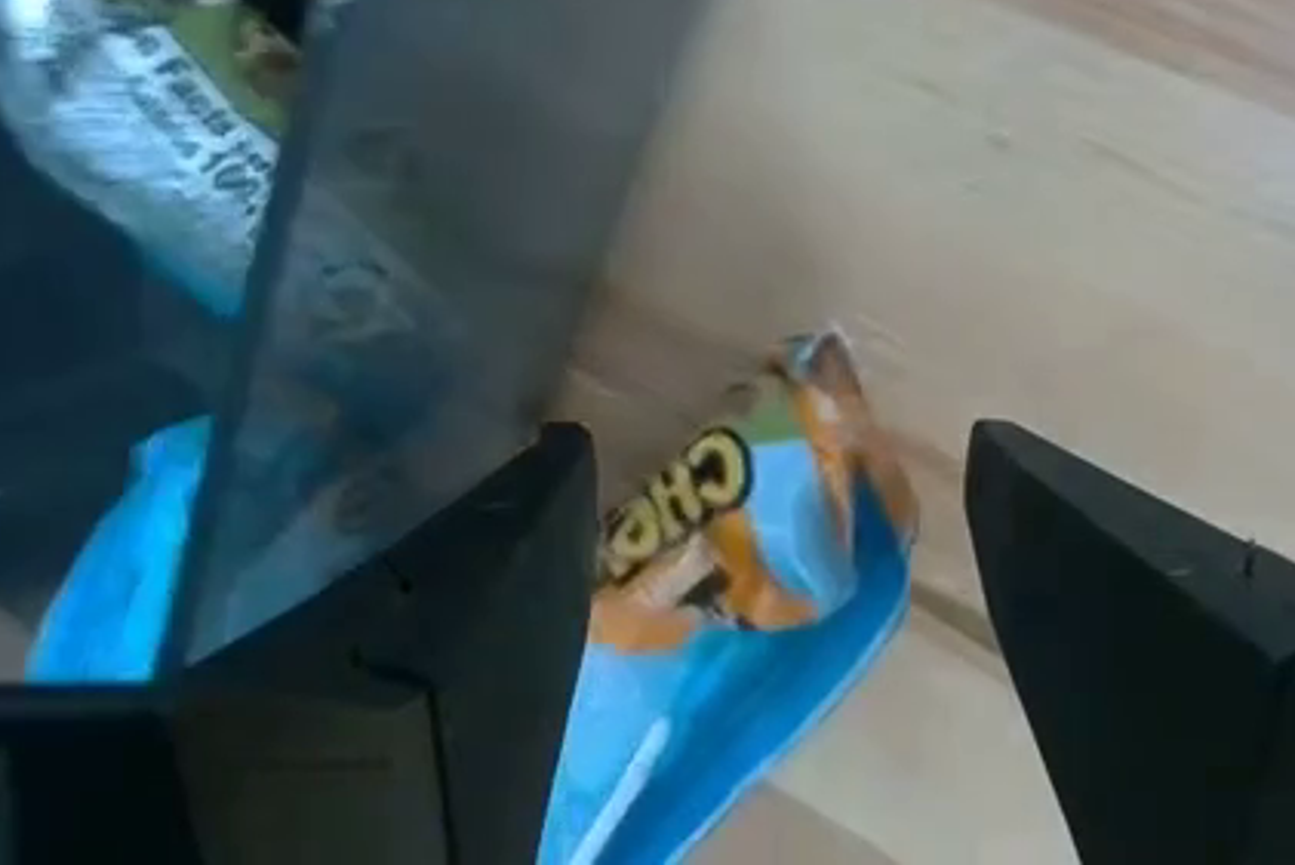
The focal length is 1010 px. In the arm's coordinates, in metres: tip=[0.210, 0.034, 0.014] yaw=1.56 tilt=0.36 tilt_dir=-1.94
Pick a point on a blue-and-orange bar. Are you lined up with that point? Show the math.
Blue-and-orange bar: pixel (730, 564)
Spot straight below the gripper: (814, 461)
Gap right in the picture ≈ -0.008 m
Gap up in the picture ≈ -0.012 m
Picture right, in the arm's axes = (cos(yaw), sin(yaw)) = (cos(1.56), sin(1.56)) = (0.011, 1.000)
Picture up, in the arm's axes = (-sin(yaw), cos(yaw)) = (-1.000, 0.011)
Move = gap right × picture right + gap up × picture up = -0.008 × (0.011, 1.000) + (-0.012) × (-1.000, 0.011) = (0.012, -0.008) m
Target = tip + move = (0.210, 0.034) + (0.012, -0.008) = (0.222, 0.026) m
Length of the move = √(0.012² + (-0.008)²) = 0.014 m
Lined up (within 0.02 m)? 0.014 < 0.02, so yes
